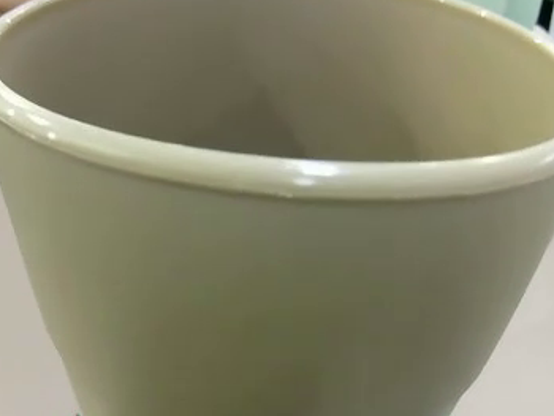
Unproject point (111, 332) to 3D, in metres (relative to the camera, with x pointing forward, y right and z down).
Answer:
(0.060, -0.018, 0.014)

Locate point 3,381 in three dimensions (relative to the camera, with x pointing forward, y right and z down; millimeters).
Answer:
(205, -108, 70)

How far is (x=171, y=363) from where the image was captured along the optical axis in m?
0.059

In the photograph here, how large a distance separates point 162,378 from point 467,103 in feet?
0.218

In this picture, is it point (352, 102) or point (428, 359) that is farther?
point (352, 102)

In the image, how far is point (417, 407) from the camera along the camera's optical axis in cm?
7.0

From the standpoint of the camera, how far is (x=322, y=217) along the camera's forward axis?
4.8 centimetres

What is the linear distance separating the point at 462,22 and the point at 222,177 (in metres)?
0.064

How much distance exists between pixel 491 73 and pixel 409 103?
0.019 meters

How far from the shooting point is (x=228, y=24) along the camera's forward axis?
0.341ft

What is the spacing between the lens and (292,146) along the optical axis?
115 millimetres

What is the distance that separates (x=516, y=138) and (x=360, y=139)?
0.113 ft

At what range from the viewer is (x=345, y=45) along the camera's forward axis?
0.105 meters

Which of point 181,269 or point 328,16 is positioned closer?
point 181,269

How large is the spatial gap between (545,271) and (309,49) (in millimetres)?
245

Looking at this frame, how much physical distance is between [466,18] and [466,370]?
0.057 metres

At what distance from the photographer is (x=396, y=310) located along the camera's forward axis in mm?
55

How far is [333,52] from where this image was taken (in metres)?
0.106

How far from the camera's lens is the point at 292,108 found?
11.2 cm

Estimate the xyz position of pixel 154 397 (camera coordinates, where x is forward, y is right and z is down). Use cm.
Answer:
(6.4, -1.4, 2.2)
